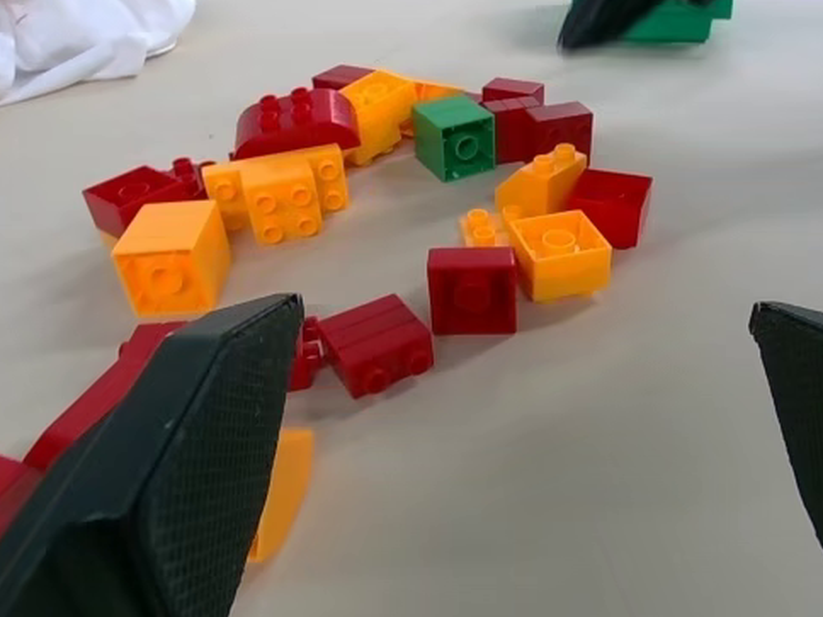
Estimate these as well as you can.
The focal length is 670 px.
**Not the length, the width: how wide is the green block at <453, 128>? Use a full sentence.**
The width of the green block at <453, 128> is 4.3 centimetres.

